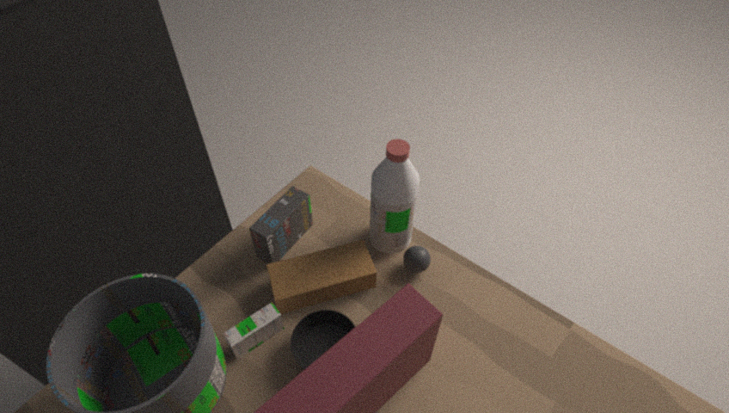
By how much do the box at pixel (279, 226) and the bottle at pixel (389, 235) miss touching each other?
roughly 4 inches
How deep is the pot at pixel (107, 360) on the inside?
roughly 5 inches
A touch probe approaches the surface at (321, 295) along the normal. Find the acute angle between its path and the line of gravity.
roughly 90°
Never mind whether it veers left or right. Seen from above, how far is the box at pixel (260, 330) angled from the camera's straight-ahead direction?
roughly 51°
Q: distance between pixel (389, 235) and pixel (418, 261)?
roughly 2 inches
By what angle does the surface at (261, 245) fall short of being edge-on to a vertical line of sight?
roughly 0°
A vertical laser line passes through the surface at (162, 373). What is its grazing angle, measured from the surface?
roughly 90°
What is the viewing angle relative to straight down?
roughly 40°
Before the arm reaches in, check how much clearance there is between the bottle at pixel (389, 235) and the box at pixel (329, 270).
roughly 1 inch
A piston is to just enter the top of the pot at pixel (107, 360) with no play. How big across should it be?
roughly 6 inches
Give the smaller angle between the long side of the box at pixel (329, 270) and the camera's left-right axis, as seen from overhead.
roughly 18°
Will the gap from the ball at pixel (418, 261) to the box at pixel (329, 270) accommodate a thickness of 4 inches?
no
